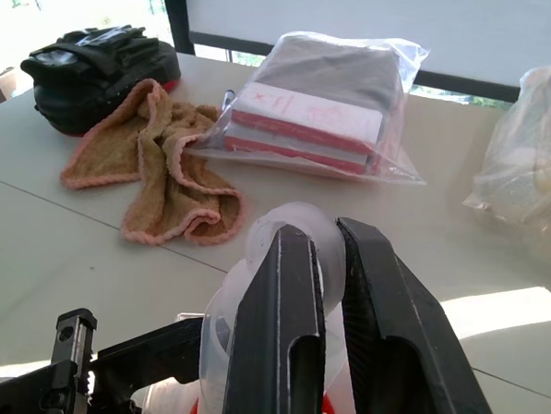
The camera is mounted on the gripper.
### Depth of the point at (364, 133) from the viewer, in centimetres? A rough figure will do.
38 centimetres

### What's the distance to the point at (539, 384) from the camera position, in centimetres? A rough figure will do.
25 centimetres

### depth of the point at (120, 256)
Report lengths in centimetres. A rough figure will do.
34 centimetres

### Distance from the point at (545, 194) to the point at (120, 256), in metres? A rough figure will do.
0.39 metres

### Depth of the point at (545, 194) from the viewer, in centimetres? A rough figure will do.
32 centimetres

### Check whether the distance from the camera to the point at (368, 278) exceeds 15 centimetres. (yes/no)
No

